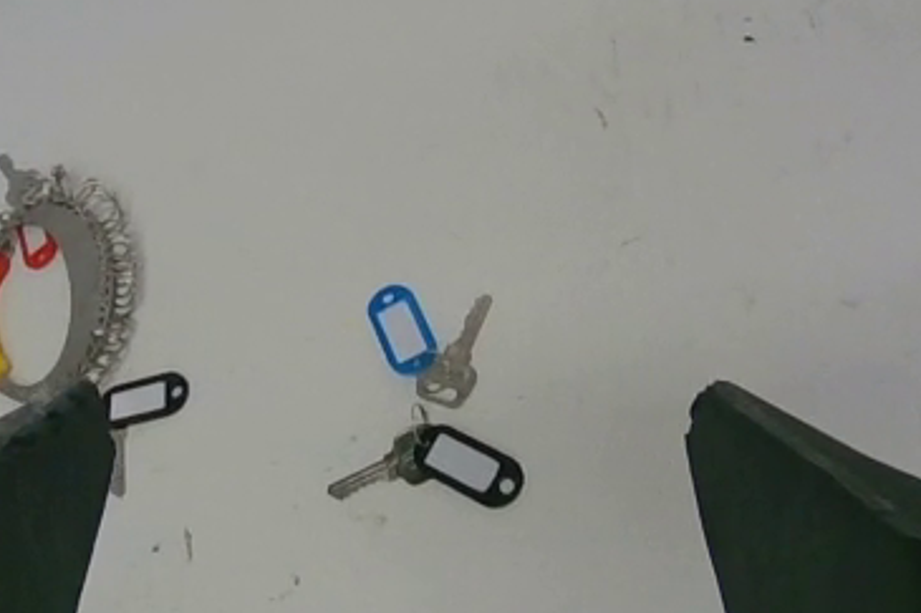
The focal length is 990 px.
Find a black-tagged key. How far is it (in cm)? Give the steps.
Position in the image: (447, 457)
Endpoints: (419, 441), (519, 491)
Apparent size = sqrt((519 - 419)**2 + (491 - 441)**2) = 112 px
Physical size ~ 4.6 cm
Depth = focal length * physical size / apparent size = 990 * 4.6 / 112 = 40.7 cm
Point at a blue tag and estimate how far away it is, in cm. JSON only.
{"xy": [397, 319], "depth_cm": 43.7}
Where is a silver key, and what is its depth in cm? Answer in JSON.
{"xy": [447, 382], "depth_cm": 41.4}
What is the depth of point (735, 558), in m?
0.130
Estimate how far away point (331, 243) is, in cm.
47.2
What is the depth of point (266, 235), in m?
0.491
